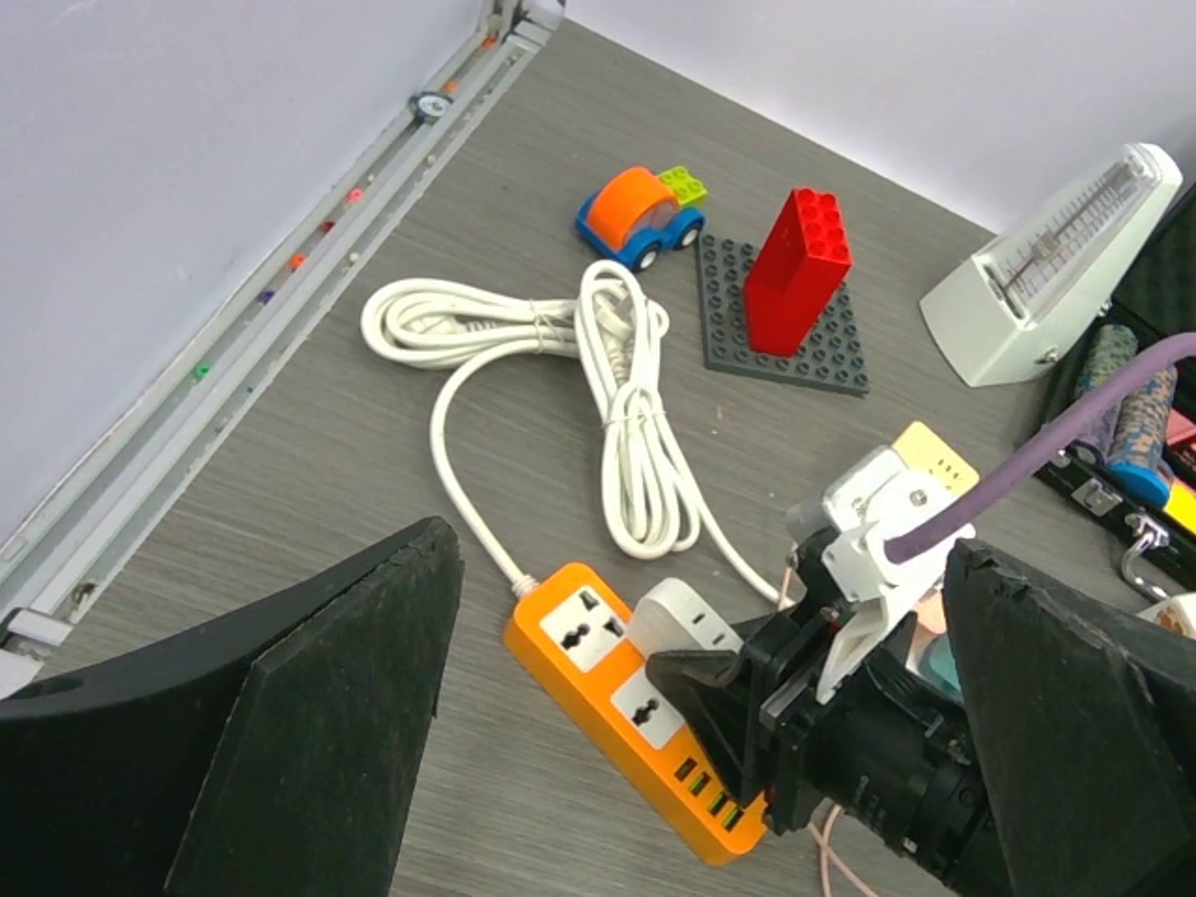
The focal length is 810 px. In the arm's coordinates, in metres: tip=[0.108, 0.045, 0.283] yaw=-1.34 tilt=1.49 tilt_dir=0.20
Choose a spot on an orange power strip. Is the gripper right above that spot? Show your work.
Orange power strip: pixel (569, 643)
Going straight down, the gripper lands at: (490, 828)
Error right in the picture ≈ 0.022 m
Error up in the picture ≈ 0.082 m
Picture right, in the arm's axes = (cos(yaw), sin(yaw)) = (cos(-1.34), sin(-1.34)) = (0.229, -0.973)
Picture up, in the arm's axes = (-sin(yaw), cos(yaw)) = (0.973, 0.229)
Move = error right × picture right + error up × picture up = 0.022 × (0.229, -0.973) + 0.082 × (0.973, 0.229) = (0.085, -0.003) m
Goal = tip + move = (0.108, 0.045) + (0.085, -0.003) = (0.193, 0.042) m
Length of the move = √(0.085² + (-0.003)²) = 0.085 m
Lined up (within 0.02 m)? 0.085 ≥ 0.02, so no
